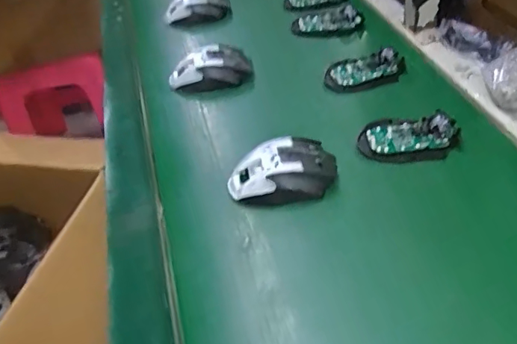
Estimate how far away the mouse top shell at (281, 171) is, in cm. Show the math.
Edge pixels: (227, 182), (337, 166)
Real size ≈ 11.9 cm
Apparent size = √((337 - 227)² + (182 - 166)²) = 111 px
Focal length ≈ 490 px
Distance = focal length × real size / apparent size = 490 × 11.9 / 111 = 52.5 cm
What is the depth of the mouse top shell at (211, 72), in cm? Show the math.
Edge pixels: (168, 79), (252, 65)
Real size ≈ 12.1 cm
Apparent size = √((252 - 168)² + (79 - 65)²) = 85 px
Distance = focal length × real size / apparent size = 490 × 12.1 / 85 = 69.8 cm
